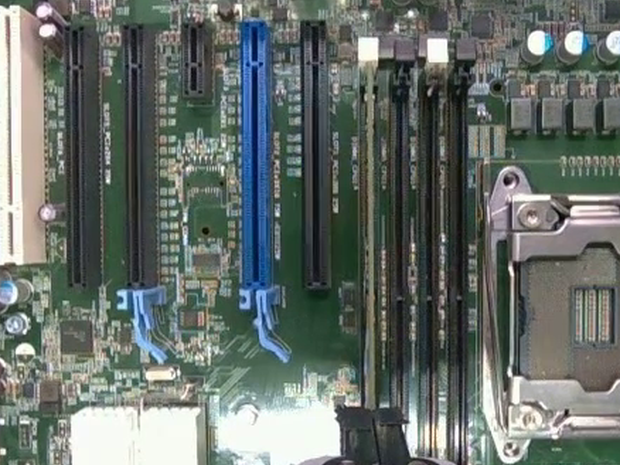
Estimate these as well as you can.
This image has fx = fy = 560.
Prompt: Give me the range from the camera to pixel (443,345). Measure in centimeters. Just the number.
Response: 19.1

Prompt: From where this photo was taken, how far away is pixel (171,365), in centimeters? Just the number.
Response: 20.1

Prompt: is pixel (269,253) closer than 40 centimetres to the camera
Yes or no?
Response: yes

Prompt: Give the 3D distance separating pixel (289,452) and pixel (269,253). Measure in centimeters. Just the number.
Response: 7.1

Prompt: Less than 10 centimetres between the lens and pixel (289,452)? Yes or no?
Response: no

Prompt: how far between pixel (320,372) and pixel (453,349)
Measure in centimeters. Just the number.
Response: 4.7

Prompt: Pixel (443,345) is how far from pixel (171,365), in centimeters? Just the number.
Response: 9.7

